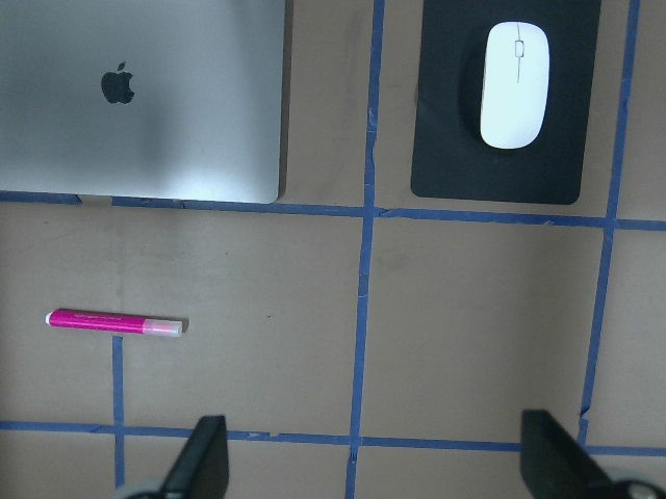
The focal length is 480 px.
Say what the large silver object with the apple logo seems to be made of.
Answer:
Its outer casing seems to be made of metal, likely aluminum.
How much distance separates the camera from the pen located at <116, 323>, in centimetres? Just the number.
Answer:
48.2
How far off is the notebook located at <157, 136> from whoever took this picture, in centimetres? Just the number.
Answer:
45.7
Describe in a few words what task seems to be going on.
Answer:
Possibly picking up or arranging desk items
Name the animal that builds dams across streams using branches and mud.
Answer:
The beaver builds dams across streams using branches and mud.
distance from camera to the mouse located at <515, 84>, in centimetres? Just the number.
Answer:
43.7
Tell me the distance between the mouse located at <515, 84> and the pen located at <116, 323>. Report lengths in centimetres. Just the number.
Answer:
44.4
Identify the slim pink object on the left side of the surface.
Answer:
It is a pink marker with a cap.
